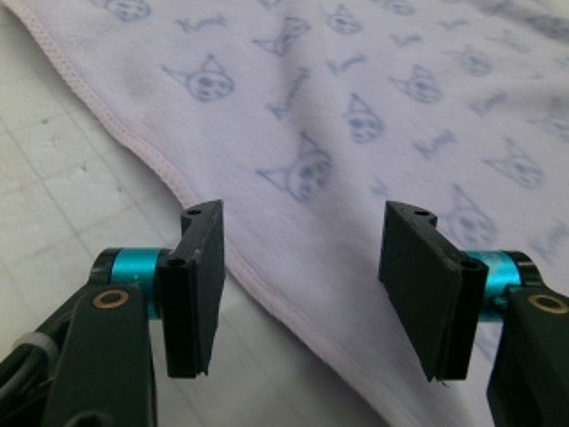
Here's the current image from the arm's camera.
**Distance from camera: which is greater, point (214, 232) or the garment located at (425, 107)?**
The garment located at (425, 107).

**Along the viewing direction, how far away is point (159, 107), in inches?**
About 5.6 in.

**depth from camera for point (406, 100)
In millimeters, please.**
About 194 mm.

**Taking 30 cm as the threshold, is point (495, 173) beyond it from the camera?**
No.

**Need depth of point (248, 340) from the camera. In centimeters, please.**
About 10.9 cm.

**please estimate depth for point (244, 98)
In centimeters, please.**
About 16.4 cm.

